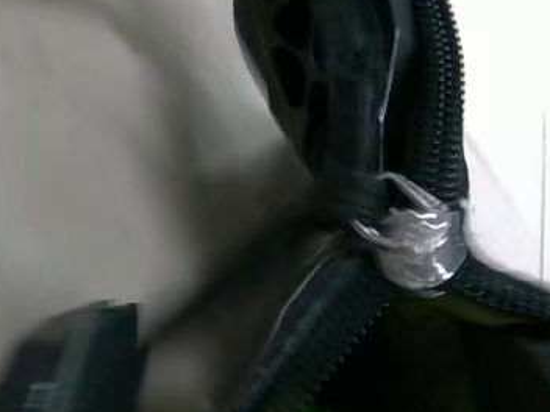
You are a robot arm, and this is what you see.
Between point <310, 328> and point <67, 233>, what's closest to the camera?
point <310, 328>
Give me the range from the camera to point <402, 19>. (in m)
0.093
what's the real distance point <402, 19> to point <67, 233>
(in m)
0.093
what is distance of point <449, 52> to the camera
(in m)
0.093
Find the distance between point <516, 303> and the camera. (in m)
0.078
